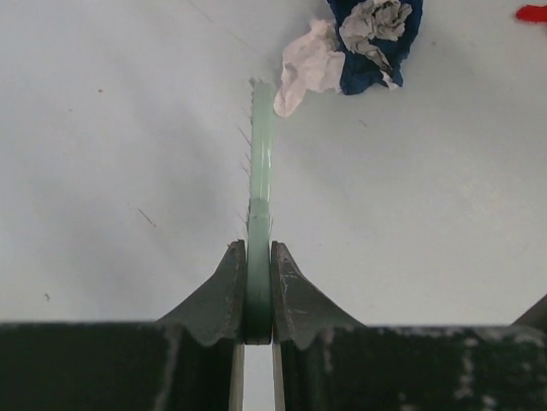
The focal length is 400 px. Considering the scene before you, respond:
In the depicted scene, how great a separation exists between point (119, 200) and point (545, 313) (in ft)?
1.422

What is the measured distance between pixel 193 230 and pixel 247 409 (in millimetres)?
187

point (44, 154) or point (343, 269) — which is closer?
point (343, 269)

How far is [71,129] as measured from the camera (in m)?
0.416

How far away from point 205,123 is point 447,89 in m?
0.242

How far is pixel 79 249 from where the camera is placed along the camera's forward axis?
0.414m

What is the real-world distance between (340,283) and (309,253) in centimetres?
4.3

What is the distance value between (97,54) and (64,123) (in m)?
0.082

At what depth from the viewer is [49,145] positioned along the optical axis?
0.418 metres

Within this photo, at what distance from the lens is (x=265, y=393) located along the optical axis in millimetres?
397

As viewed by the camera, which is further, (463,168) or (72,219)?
(72,219)

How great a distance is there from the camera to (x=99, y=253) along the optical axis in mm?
412

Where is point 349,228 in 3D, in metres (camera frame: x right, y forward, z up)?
(0.074, 0.393, -0.023)

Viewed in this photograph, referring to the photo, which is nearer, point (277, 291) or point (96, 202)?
point (277, 291)

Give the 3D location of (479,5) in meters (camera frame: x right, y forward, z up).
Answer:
(0.202, 0.385, 0.196)

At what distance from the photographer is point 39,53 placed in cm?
42.0

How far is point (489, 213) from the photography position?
1.258 ft

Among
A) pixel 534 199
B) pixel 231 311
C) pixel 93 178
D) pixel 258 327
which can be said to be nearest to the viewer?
pixel 231 311

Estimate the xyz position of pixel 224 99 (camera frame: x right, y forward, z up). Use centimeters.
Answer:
(-5.0, 40.4, 10.9)

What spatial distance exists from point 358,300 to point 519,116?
0.774ft

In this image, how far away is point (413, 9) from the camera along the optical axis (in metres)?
0.370

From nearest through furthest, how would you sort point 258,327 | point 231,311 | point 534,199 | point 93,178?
point 231,311, point 258,327, point 534,199, point 93,178

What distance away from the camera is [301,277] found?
0.353 ft
